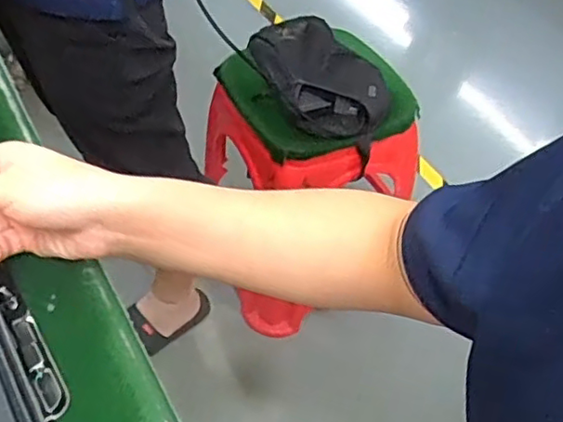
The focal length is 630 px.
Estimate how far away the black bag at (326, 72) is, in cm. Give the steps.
Opposite edges: (251, 35), (372, 139)
Actual size ~ 25.1 cm
Size in the image = sqrt((372 - 251)**2 + (139 - 35)**2) = 160 px
Depth = focal length * actual size / size in the image = 630 * 25.1 / 160 = 98.8 cm
